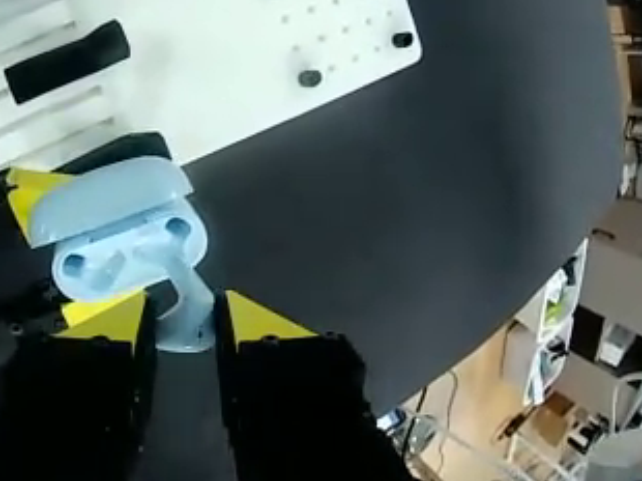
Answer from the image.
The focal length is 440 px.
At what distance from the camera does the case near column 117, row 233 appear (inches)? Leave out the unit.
4.5
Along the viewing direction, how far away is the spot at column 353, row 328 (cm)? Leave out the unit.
36.1
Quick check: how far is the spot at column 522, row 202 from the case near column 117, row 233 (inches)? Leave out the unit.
16.1
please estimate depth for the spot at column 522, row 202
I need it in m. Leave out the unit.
0.422
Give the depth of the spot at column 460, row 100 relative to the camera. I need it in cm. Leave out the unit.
33.8
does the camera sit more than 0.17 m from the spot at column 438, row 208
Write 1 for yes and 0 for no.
1
